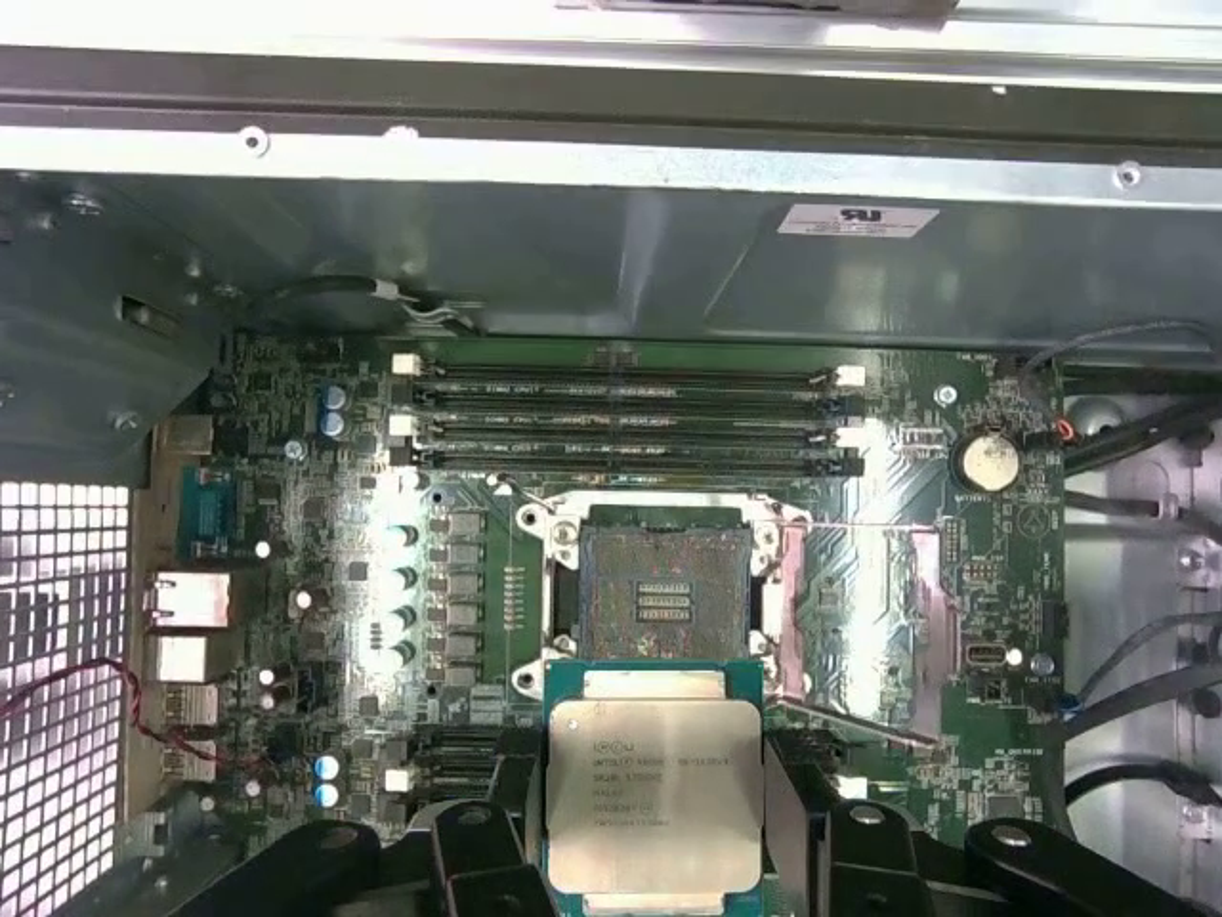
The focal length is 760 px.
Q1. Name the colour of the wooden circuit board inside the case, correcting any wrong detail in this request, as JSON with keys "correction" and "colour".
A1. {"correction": "The circuit board is not wooden; it is a printed electronic motherboard.", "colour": "green"}

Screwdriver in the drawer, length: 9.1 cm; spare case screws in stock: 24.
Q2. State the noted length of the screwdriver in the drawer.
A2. 9.1 cm

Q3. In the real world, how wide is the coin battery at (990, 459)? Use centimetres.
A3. About 2.3 cm.

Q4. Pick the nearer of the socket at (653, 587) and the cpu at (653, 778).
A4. Should be the cpu.

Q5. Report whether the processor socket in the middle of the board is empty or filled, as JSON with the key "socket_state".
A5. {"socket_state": "empty"}

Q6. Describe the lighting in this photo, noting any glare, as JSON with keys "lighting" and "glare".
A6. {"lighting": "bright", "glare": "strong reflections on parts of the board and the metal case"}

